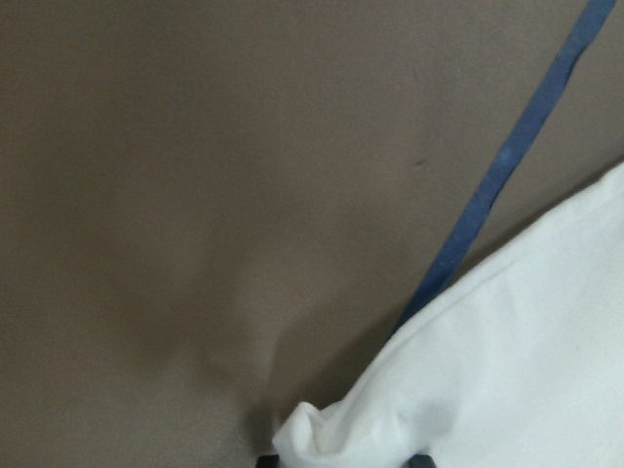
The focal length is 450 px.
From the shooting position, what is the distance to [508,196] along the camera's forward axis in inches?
6.50

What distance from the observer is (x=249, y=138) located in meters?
0.14

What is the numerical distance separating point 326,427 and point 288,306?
0.134 ft

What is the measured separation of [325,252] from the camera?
155mm

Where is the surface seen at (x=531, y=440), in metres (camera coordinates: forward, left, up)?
(0.173, -0.084, -0.078)

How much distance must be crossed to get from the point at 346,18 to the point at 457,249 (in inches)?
3.45

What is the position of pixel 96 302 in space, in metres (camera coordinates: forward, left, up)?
(0.142, 0.068, -0.021)

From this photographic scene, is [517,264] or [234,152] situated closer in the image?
[234,152]

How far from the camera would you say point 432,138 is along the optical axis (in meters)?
0.16

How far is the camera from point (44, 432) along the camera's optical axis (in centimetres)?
14.6

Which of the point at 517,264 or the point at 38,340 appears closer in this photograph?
the point at 38,340

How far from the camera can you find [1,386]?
140 mm

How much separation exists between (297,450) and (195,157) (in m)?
0.10

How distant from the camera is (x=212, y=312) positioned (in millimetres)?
150

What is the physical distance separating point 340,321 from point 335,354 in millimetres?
12

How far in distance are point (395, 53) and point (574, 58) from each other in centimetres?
6.9

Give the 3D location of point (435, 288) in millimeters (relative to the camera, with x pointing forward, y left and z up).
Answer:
(166, -45, -19)

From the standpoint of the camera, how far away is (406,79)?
0.496 feet

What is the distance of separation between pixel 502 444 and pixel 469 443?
17mm

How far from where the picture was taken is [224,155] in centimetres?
14.3
